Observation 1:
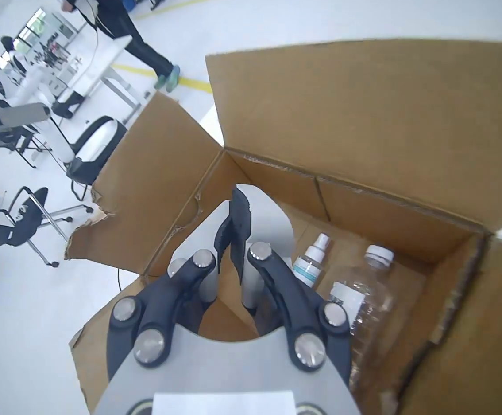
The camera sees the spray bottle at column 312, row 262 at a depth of 0.3 metres.
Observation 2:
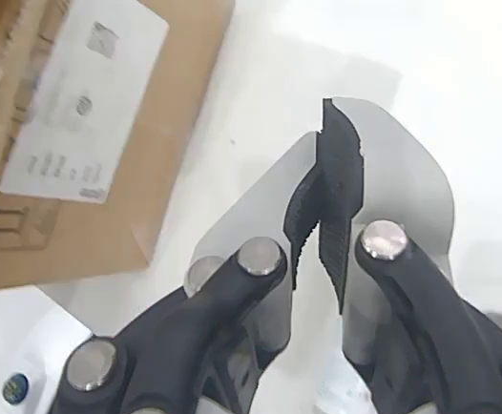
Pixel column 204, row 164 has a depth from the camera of 0.4 metres.
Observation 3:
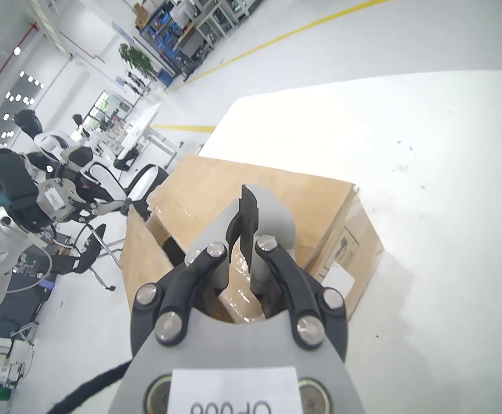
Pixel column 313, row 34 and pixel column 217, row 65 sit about 2.2 metres from each other.
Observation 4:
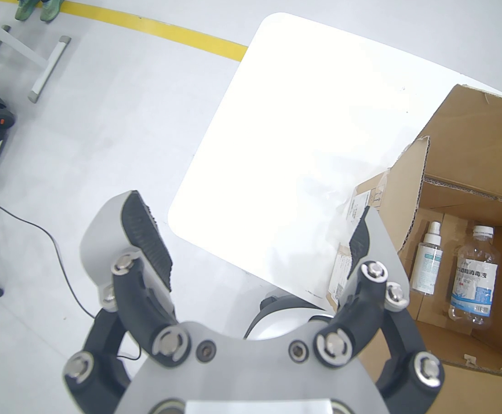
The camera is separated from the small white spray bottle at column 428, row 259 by 0.4 metres.
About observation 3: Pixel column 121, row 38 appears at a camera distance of 5.3 metres.
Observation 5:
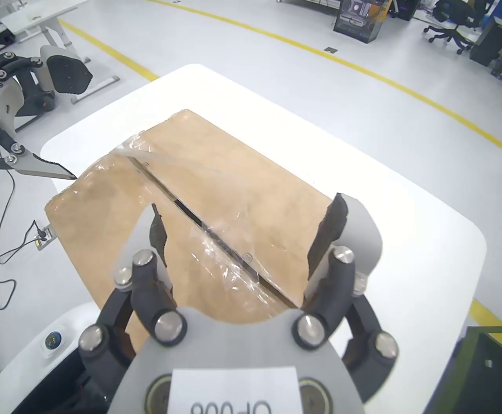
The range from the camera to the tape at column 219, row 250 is 0.2 metres.
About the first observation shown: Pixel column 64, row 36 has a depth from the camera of 4.7 metres.
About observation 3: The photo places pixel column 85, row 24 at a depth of 4.9 metres.
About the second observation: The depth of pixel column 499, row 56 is 0.3 metres.
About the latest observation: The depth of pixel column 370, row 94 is 1.5 metres.
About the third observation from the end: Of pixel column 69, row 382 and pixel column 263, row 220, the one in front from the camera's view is pixel column 263, row 220.
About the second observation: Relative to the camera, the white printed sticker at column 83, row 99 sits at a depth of 0.3 metres.
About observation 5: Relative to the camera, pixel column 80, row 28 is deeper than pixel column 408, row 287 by 2.1 metres.
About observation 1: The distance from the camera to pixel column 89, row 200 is 2.0 metres.
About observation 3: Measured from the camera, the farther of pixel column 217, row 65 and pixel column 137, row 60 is pixel column 137, row 60.
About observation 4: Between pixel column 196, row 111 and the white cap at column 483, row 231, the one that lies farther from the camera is pixel column 196, row 111.
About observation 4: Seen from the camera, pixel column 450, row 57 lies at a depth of 1.0 metres.
